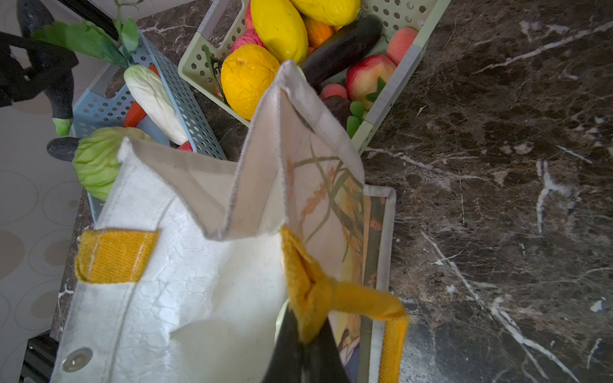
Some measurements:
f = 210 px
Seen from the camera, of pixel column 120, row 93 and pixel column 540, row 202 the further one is pixel column 120, row 93.
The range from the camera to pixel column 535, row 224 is 8.5 inches.
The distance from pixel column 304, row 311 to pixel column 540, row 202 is 11.1 inches.
